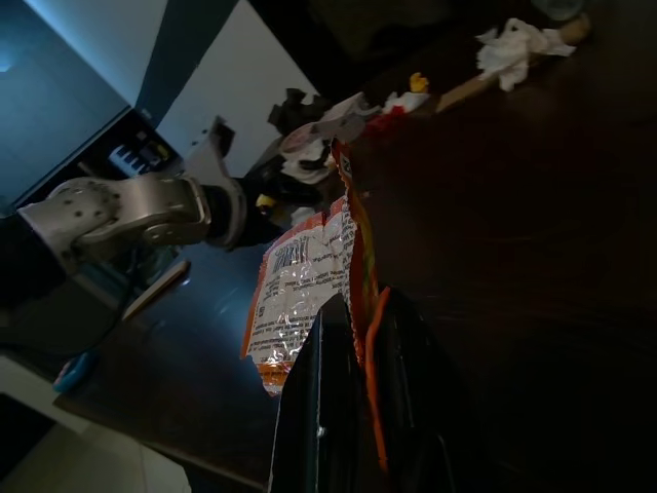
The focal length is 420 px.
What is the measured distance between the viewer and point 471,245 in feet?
0.832

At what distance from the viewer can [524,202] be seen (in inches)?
9.84

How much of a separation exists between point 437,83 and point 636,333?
0.433 m

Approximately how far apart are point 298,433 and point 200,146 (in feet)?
1.180

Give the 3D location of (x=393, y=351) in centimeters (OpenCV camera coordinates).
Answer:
(1.2, 2.1, 7.9)

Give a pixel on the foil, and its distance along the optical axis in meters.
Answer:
(309, 270), 0.146 meters

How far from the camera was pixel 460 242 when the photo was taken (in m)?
0.263

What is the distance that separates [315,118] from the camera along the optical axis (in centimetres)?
74.1

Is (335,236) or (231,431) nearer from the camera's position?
(335,236)

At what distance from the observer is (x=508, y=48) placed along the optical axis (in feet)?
1.213

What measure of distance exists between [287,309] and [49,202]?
23.4 cm

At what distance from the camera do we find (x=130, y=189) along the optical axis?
315 mm

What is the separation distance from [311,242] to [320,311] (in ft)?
0.179

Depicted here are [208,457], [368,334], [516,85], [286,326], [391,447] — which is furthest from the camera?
[516,85]

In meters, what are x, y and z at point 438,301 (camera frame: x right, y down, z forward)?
(0.061, 0.034, 0.238)

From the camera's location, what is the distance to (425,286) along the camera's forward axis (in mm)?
255

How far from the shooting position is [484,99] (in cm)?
39.9
